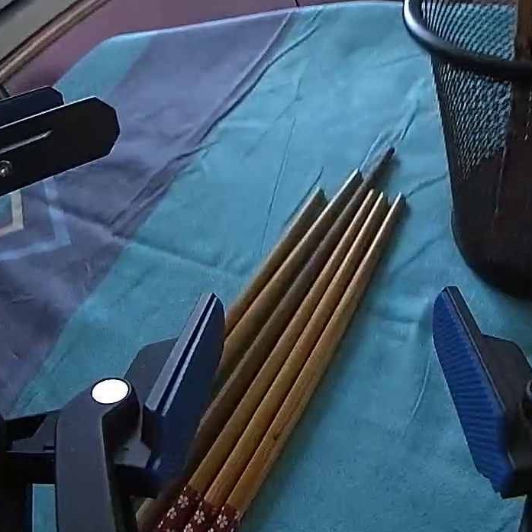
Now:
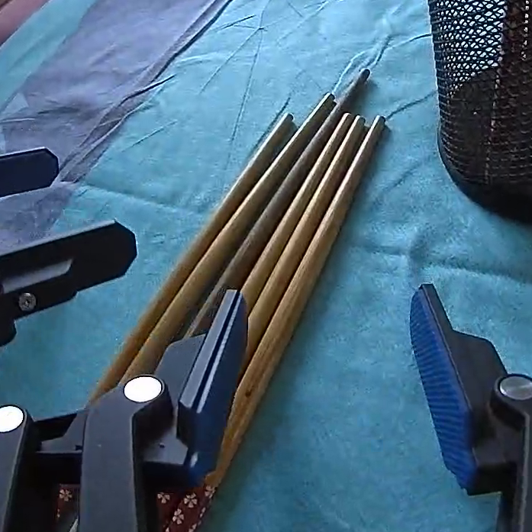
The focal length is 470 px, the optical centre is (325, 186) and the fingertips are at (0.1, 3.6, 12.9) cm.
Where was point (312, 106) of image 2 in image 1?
[342, 182]
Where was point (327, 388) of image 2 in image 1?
[341, 435]
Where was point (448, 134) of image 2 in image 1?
[457, 218]
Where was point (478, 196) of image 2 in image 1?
[482, 273]
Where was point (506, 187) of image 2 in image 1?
[507, 266]
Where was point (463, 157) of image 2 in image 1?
[470, 240]
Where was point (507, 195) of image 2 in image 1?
[508, 273]
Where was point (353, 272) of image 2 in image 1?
[370, 337]
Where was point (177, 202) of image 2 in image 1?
[219, 264]
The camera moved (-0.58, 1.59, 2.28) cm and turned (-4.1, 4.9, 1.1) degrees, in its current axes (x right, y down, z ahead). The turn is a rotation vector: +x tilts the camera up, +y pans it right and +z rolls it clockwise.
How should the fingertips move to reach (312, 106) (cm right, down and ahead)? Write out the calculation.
Match in image 1: (342, 182)
Lens distortion: small
With the camera's turn undone = (342, 182) rotated by (4.1, -4.9, -1.1) degrees = (301, 148)
Shift in y = 148 − 106 = 42 px
Pixels from centre = 148 − 186 = -38 px
Depth = (focal length × move down − pixels from centre × move ahead) ÷ shift = (470 × 1.59 − (-38) × 2.28) ÷ 42 = (747.3 − (-86.64)) ÷ 42 = 833.94 ÷ 42 = 19.9 cm
Right of the camera = (x − centre x) × depth ÷ focal length = (312 − 325) × 19.9 ÷ 470 = -0.6 cm
Down from the camera = (y − centre y) × depth ÷ focal length = (106 − 186) × 19.9 ÷ 470 = -3.4 cm
From the fingertips = (right, down, depth) − fingertips = (-0.6, -3.4, 19.9) − (0.1, 3.6, 12.9) = (-0.7, -7.0, 7.0) cm
Would closing now pinch that exact spot? no
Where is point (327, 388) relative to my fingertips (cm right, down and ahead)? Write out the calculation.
Match in image 1: (341, 435)
Lens distortion: too large to triangulate
Depth ≈ 12.2 cm
Right of the camera ≈ 0.1 cm
Down from the camera ≈ 5.6 cm
From the fingertips = (right, down, depth) − fingertips = (0.1, 5.6, 12.2) − (0.1, 3.6, 12.9) = (0.0, 2.0, -0.7) cm
Would closing now pinch that exact spot? maybe
